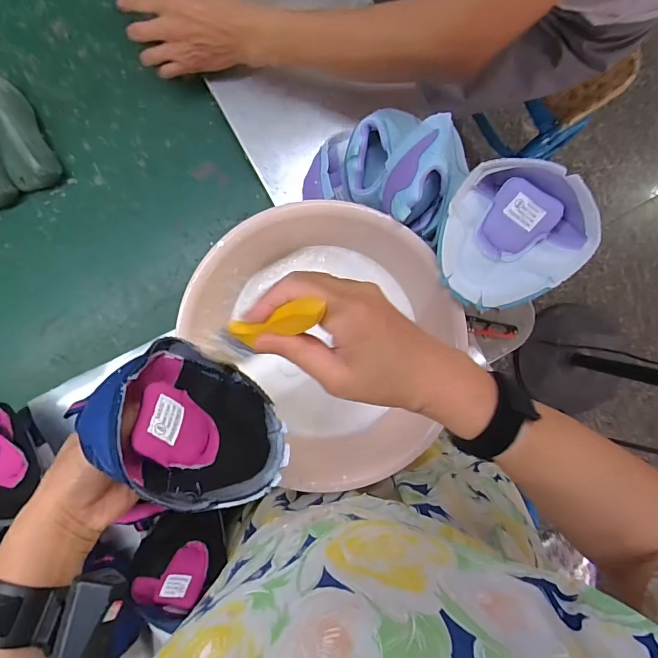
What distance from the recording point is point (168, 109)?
597 mm

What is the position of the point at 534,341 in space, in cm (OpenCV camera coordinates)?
(64.7, 3.8, 135.5)

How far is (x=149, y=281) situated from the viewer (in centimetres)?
61.4

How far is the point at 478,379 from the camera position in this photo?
293mm

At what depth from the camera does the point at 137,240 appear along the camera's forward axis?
61.1cm

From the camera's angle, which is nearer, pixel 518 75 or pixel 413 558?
pixel 413 558

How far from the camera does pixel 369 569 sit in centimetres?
24.3

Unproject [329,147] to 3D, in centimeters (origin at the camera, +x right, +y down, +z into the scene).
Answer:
(0.0, -23.1, 54.7)

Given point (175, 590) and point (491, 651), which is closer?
point (491, 651)

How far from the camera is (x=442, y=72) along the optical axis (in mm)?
467

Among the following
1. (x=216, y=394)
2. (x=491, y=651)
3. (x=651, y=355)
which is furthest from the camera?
(x=651, y=355)

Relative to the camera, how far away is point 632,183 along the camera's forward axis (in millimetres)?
1440

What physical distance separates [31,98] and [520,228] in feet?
2.193

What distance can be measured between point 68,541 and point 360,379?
253mm

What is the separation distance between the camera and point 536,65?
642mm

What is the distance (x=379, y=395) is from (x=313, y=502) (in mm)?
278

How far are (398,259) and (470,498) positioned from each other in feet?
0.946

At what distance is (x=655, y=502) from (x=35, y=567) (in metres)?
0.421

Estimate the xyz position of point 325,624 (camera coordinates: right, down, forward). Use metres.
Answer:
(-0.002, 0.142, 0.207)

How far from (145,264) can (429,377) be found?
483 millimetres

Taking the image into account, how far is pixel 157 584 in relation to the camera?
0.535 meters

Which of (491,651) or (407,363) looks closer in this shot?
(491,651)

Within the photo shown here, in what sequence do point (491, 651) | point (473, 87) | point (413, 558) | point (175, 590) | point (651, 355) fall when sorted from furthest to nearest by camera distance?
point (651, 355)
point (473, 87)
point (175, 590)
point (413, 558)
point (491, 651)
